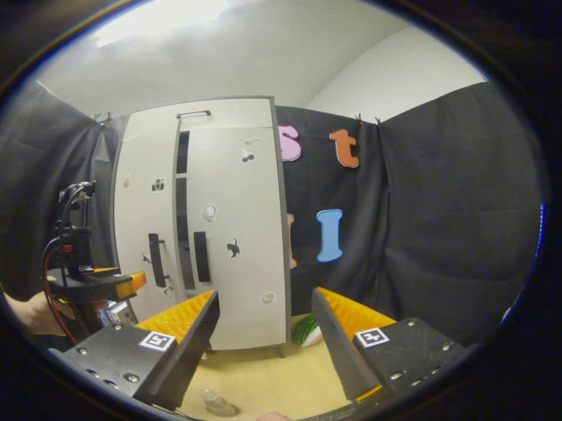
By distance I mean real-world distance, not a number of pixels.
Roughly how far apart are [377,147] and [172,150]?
1221 millimetres

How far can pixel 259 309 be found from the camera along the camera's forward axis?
0.493 meters

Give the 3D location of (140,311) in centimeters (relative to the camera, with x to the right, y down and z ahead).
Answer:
(-45.8, 38.7, 40.4)

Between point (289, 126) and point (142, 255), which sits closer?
point (142, 255)

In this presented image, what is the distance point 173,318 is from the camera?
8.7cm

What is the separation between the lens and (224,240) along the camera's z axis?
19.06 inches

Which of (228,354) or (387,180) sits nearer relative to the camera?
(228,354)

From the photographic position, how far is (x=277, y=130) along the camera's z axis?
21.91 inches

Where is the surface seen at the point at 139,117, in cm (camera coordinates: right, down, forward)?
(-49.4, -38.8, 44.7)

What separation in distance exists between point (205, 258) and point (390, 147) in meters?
1.285

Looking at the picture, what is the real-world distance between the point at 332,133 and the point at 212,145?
81.0 centimetres

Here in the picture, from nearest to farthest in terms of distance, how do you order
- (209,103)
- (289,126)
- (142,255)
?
1. (142,255)
2. (209,103)
3. (289,126)

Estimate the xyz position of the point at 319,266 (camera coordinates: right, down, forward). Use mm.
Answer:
(217, 350, 978)

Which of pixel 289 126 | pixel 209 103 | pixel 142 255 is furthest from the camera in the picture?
pixel 289 126

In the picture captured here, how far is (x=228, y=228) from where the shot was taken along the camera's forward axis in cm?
49.1

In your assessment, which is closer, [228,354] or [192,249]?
[192,249]

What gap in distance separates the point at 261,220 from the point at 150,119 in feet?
1.847

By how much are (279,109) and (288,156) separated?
36.8 cm

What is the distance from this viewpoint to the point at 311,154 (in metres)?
0.988

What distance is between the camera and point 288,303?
0.518 m

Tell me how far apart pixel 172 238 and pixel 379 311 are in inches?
56.19

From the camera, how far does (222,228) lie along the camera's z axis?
0.487 metres

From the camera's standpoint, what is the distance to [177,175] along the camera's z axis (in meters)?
0.492
